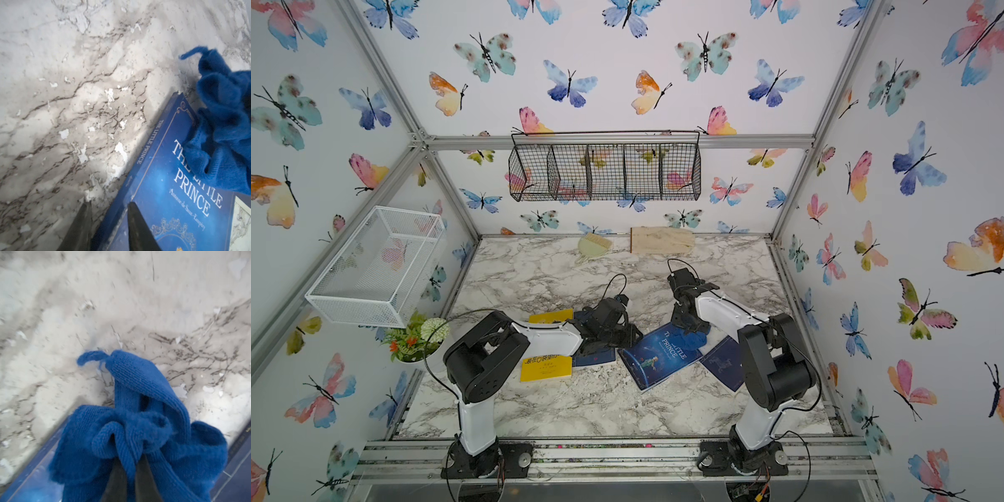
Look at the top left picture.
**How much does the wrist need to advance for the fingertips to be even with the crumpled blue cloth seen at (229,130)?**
Something like 46 millimeters.

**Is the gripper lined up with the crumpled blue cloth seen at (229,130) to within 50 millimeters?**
no

